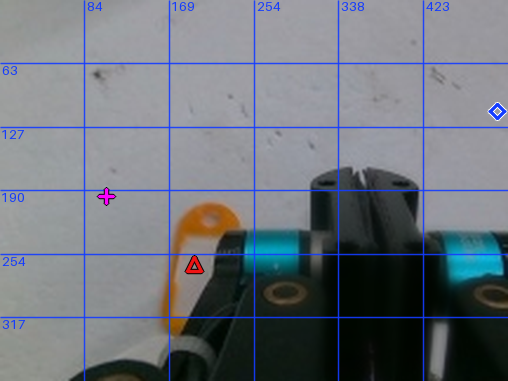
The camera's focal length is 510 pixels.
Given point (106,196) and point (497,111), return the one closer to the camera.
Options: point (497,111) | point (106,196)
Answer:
point (106,196)
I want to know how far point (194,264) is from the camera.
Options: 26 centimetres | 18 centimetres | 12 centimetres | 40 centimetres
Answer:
18 centimetres
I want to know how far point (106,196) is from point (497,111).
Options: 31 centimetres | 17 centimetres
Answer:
17 centimetres
